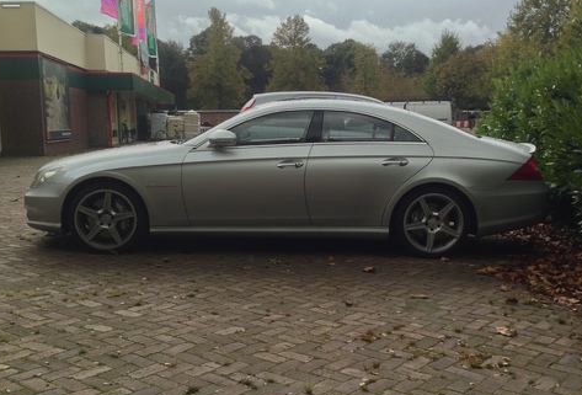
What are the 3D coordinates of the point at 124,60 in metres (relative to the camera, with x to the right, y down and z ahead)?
(-10.08, -8.30, 41.19)

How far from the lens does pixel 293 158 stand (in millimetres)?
6384

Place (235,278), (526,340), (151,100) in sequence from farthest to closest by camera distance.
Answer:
(151,100), (235,278), (526,340)

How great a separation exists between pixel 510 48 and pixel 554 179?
47840 mm

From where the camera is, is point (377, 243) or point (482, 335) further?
point (377, 243)

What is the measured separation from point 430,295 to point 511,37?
5215 cm

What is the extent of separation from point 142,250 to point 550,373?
4.29 m

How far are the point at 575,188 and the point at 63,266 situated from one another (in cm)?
484

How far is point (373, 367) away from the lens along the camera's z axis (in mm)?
3773

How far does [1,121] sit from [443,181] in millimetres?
22687

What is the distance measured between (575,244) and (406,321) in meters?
3.41

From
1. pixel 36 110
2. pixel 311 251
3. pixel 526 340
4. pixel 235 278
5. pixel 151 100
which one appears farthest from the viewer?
pixel 151 100

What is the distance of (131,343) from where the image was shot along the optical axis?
4.18m

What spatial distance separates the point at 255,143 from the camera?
655 cm

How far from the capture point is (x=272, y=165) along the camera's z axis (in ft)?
20.9

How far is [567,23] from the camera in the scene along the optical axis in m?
28.6

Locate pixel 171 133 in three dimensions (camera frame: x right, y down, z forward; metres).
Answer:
(-7.72, -4.15, 43.97)

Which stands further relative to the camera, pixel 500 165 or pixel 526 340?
pixel 500 165

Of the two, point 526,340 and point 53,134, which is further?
point 53,134

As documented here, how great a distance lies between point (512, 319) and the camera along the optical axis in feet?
15.2

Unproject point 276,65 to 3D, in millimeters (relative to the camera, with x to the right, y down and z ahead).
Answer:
(-1351, -12083, 61783)

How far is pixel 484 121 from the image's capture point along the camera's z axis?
1303 centimetres

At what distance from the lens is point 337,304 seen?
4.96m
